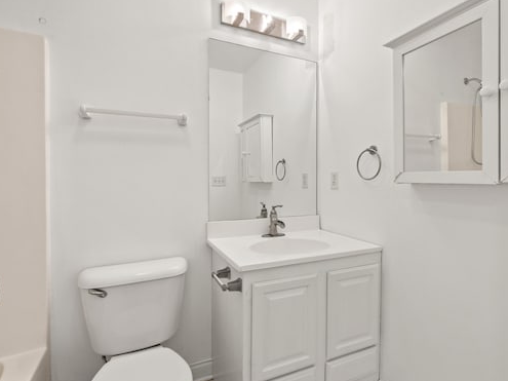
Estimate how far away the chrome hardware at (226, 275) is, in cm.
127.9
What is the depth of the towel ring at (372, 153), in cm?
159.2
